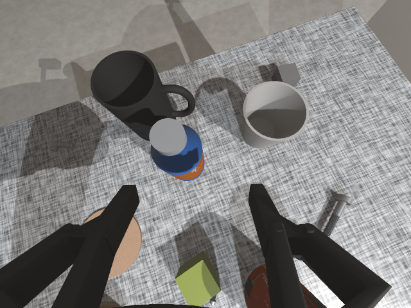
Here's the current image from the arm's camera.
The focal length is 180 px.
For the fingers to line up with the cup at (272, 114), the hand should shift 0.110 meters to the right.
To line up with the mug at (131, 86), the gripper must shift left.
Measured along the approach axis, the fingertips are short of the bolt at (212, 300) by 0.023 meters.
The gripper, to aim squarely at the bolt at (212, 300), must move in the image down.
